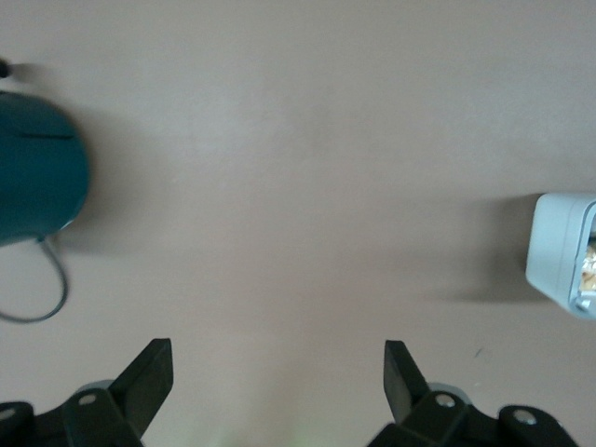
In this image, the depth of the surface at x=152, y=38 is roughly 21 in.
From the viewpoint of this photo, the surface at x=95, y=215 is 24 in away.
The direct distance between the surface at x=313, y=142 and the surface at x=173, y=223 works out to 10 in.
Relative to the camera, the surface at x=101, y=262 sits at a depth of 24 in.
